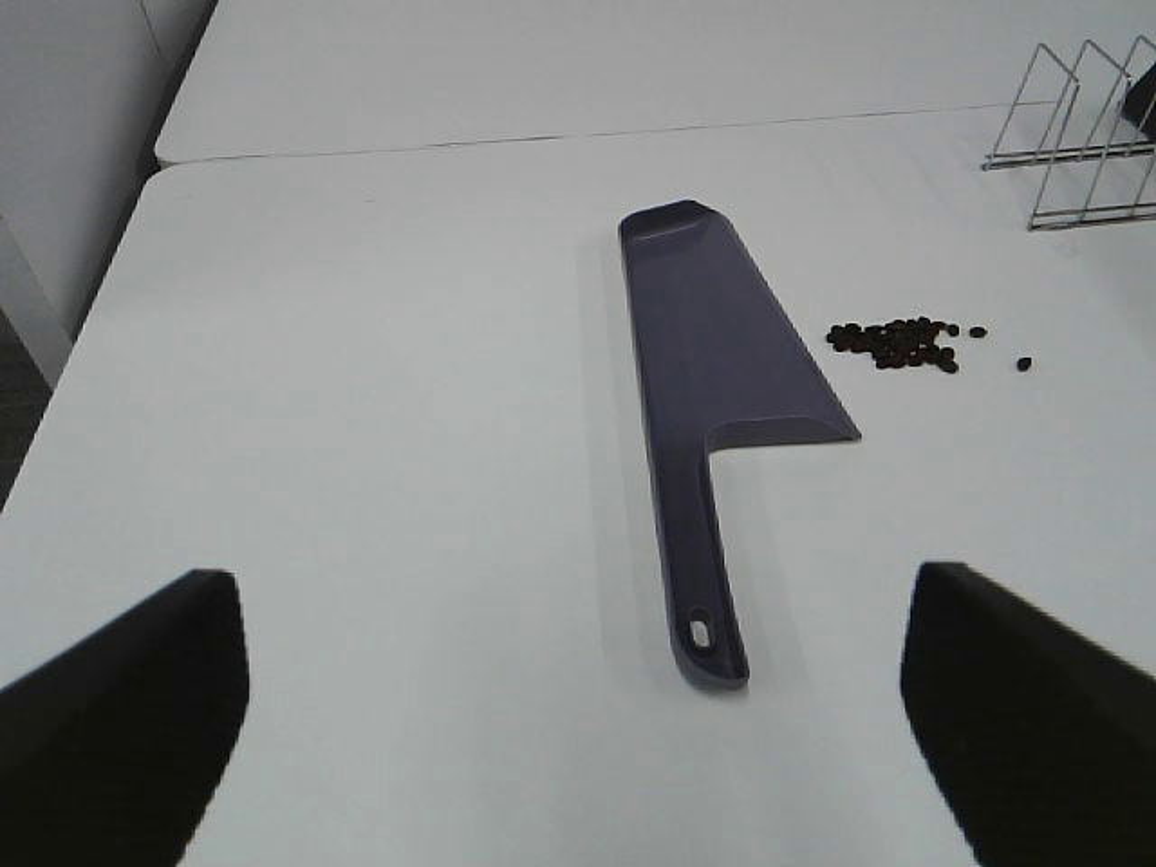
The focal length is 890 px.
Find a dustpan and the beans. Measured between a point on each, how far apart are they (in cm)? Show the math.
Dustpan: pixel (712, 342), depth ~ 53.7 cm
Beans: pixel (898, 342), depth ~ 53.8 cm
Difference in the image plane ~ 11.2 cm
Depth difference = 53.8 - 53.7 = 0.1 cm
Distance = sqrt(difference in the image plane**2 + depth difference**2) = sqrt(11.2**2 + 0.1**2) = 11.2 cm
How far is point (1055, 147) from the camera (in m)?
0.66
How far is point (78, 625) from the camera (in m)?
0.41
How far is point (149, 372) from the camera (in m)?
0.52
